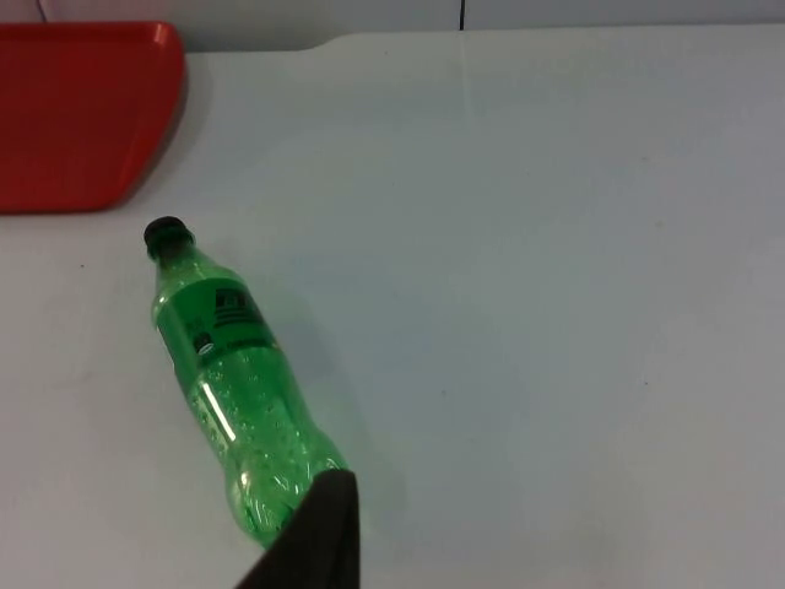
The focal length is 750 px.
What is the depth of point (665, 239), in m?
0.54
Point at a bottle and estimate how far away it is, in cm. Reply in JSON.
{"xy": [233, 371], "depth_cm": 40.1}
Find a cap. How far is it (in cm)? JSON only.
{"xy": [164, 232], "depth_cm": 49.3}
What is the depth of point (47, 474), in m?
0.43
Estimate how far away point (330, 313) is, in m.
0.50
